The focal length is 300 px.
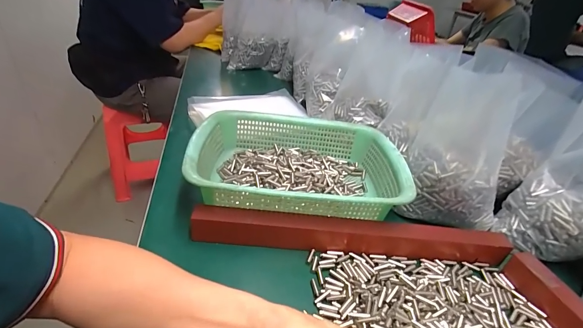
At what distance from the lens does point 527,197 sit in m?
0.41

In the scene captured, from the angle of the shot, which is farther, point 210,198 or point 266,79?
point 266,79

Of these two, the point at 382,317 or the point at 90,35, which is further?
the point at 90,35

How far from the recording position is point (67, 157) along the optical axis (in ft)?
4.78

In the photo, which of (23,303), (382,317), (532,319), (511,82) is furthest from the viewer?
(511,82)

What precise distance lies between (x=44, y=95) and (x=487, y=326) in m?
1.49

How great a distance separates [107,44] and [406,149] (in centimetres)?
104.5

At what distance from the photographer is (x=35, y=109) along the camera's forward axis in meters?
1.19

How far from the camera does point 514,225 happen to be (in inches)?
16.37

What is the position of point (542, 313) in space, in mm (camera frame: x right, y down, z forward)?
(278, 166, 332)

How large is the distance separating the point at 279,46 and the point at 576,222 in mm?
789

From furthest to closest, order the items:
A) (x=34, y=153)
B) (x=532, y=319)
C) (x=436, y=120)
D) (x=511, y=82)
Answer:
(x=34, y=153), (x=436, y=120), (x=511, y=82), (x=532, y=319)

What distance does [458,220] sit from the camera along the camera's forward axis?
42.6 centimetres

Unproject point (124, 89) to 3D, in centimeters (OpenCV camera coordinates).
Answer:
(-63.2, -28.2, 113.7)

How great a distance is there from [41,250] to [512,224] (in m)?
0.54

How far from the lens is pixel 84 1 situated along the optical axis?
0.94 m

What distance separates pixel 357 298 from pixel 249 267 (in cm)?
13.2

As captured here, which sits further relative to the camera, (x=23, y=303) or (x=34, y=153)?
(x=34, y=153)

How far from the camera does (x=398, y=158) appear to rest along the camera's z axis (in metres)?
0.44

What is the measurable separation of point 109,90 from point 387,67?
1.04 metres

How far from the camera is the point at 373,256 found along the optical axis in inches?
14.88

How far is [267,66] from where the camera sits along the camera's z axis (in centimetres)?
96.8

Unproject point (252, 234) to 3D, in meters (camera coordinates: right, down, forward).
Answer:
(-0.047, 0.085, 0.362)
